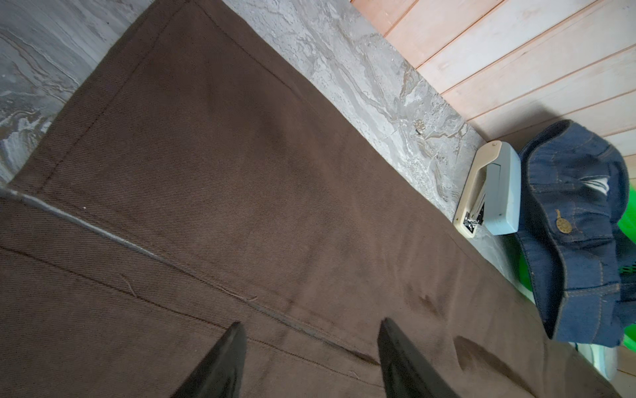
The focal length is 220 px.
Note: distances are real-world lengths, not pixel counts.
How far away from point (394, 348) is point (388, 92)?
0.998 feet

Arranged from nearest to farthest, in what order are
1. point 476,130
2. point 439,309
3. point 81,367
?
point 81,367 < point 439,309 < point 476,130

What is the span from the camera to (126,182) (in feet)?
0.576

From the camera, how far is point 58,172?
0.160m

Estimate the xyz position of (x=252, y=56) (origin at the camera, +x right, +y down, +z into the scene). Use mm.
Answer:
(-60, -141, 227)

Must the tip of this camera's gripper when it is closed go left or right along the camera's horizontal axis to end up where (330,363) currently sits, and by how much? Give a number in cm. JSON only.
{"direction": "right", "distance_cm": 2.1}

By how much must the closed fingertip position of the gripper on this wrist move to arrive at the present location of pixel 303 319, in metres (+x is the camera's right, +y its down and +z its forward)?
(-0.007, 0.058, 0.135)

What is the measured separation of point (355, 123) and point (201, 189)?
0.190 meters

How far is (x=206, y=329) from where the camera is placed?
0.192 m

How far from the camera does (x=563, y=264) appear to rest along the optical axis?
0.974 ft

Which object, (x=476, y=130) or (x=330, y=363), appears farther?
(x=476, y=130)

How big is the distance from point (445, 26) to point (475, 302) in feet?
1.231

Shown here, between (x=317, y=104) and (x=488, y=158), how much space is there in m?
0.291

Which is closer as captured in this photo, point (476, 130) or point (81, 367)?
point (81, 367)

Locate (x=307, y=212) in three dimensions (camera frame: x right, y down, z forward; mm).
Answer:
(-4, 7, 239)

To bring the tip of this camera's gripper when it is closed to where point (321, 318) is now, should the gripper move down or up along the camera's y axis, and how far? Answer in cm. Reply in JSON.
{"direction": "down", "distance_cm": 6.1}

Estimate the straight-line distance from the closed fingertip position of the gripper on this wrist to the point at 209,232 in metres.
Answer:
0.140

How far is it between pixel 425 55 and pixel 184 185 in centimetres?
36.7

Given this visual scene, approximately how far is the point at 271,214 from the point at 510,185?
12.84 inches

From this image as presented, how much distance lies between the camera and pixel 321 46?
262 millimetres

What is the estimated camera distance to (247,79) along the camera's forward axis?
222mm

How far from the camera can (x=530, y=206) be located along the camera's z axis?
340 mm

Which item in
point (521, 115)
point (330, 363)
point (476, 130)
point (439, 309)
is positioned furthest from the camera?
point (476, 130)

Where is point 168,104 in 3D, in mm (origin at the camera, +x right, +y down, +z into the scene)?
(-122, -81, 191)

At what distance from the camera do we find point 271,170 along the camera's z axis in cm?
22.5

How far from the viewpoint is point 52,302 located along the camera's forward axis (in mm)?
154

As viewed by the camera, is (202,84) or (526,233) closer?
(202,84)
